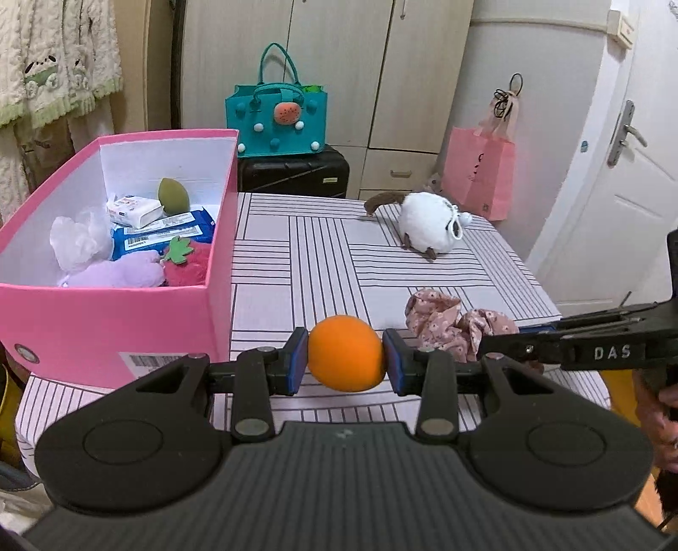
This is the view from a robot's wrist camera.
Query: distance the teal felt bag seen at x=278, y=119 and the pink box seen at x=106, y=322
[cm] Roughly is fine.
Result: 80
Query: How far off is the teal felt bag seen at x=278, y=119 from whoever took this picture in cm? Roughly is fine.
Result: 81
Query: Estimate the distance between the camera and the red strawberry plush seen at x=189, y=265. [cm] Roughly is fine.
Result: 26
